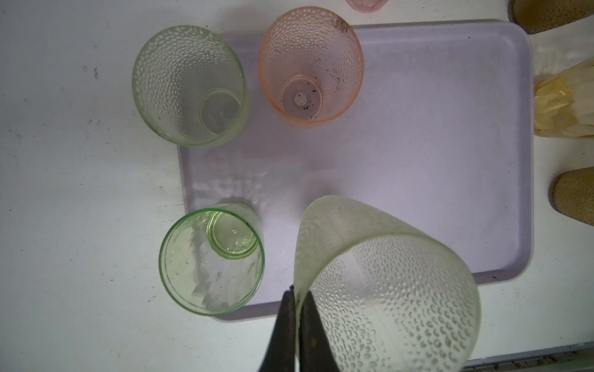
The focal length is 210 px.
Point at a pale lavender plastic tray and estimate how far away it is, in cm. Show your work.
Location: (425, 151)
Endpoints: (182, 182), (531, 156)
Apparent span = sqrt((531 - 182)**2 + (182 - 156)**2) = 350 px
True span ~ 38.4 cm
Depth = focal length * true span / apparent span = 210 * 38.4 / 350 = 23.0 cm
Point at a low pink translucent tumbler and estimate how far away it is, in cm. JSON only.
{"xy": [306, 75], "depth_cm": 21.5}
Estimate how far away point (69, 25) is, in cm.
20.3
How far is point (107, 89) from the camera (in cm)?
20.9
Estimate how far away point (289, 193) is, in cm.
22.7
